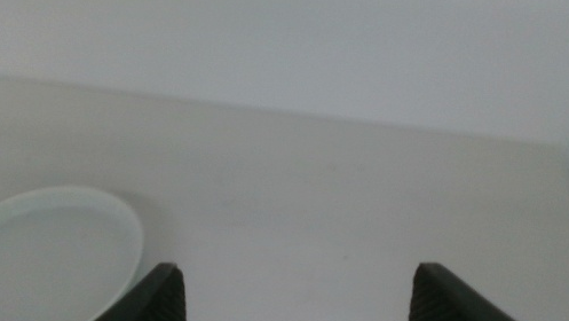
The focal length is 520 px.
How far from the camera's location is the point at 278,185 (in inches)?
22.33

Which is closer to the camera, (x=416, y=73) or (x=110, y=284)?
(x=110, y=284)

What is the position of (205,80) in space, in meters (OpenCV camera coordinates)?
(-0.100, -0.101, 0.652)

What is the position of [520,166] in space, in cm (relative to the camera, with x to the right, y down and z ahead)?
(26.6, 0.7, 59.7)

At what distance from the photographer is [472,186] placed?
0.570 meters

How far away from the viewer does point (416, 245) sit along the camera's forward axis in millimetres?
505

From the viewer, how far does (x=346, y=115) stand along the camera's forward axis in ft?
2.111

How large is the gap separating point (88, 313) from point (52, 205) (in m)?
0.146

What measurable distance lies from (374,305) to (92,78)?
47.2 cm

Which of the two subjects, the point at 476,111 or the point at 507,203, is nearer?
the point at 507,203

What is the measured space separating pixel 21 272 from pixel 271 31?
1.179 feet

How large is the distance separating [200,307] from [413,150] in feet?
1.026

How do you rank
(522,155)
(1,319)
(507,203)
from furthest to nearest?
(522,155), (507,203), (1,319)

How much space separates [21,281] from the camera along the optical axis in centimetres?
46.4

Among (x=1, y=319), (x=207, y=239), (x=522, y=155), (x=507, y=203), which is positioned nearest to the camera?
(x=1, y=319)

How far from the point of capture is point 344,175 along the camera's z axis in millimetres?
580

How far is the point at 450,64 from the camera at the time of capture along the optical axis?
0.582 m

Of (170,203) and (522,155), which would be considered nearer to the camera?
(170,203)

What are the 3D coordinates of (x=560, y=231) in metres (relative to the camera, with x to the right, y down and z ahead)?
(0.272, 0.069, 0.523)

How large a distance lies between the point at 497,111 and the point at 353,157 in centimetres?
17.4

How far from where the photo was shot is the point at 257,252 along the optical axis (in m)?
0.495

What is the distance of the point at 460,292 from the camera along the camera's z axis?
10.0cm

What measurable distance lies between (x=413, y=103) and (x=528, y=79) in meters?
0.122
